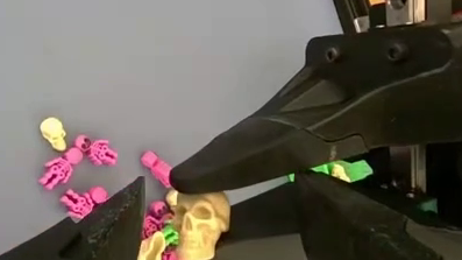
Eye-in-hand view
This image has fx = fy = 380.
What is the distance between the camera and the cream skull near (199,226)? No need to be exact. roughly 10 centimeters
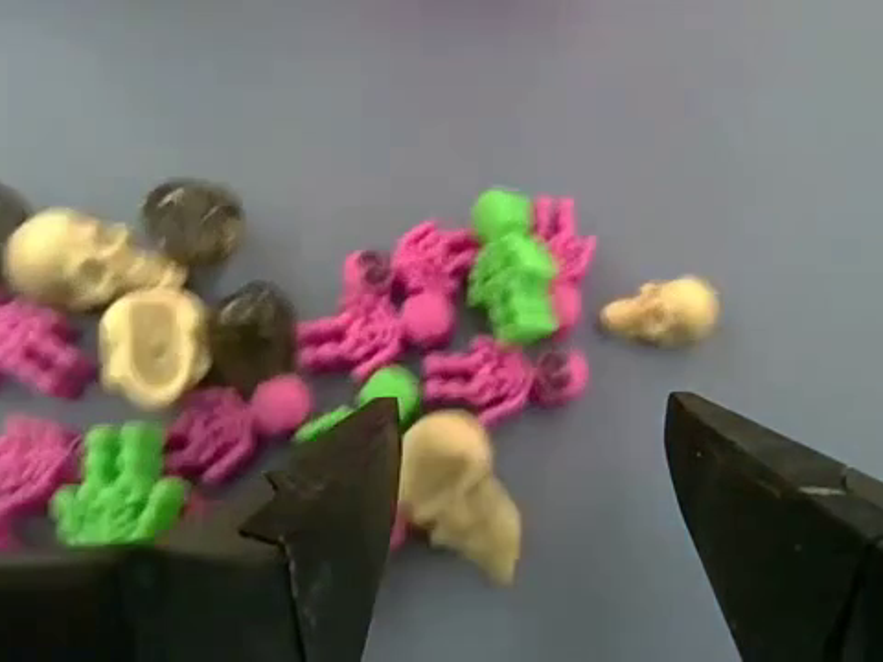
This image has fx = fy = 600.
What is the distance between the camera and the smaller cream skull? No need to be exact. roughly 13 centimeters
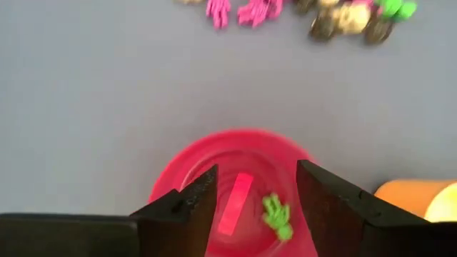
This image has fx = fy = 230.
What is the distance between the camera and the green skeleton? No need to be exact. roughly 17 centimeters
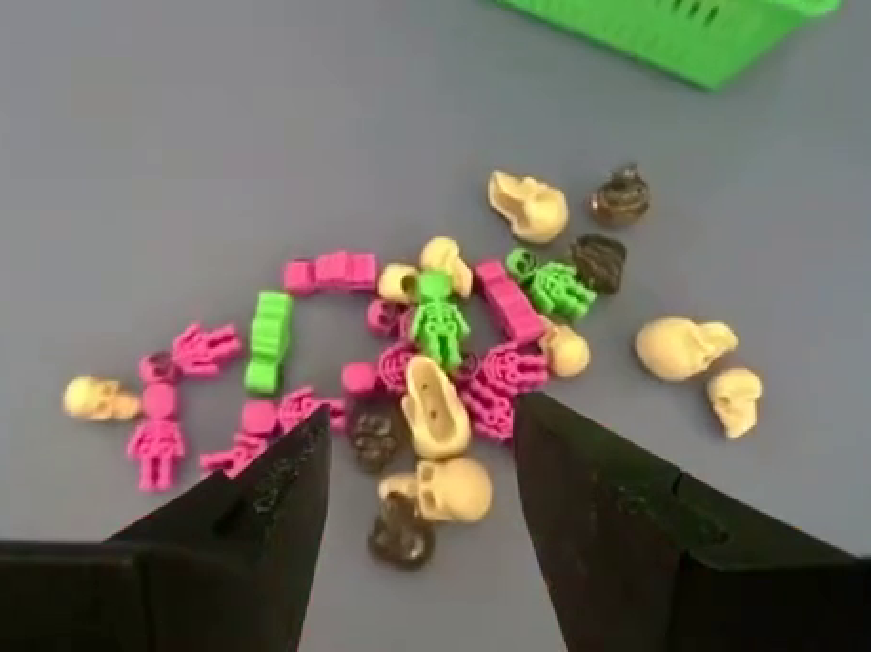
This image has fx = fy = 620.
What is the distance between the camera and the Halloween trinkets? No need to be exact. roughly 20 centimeters
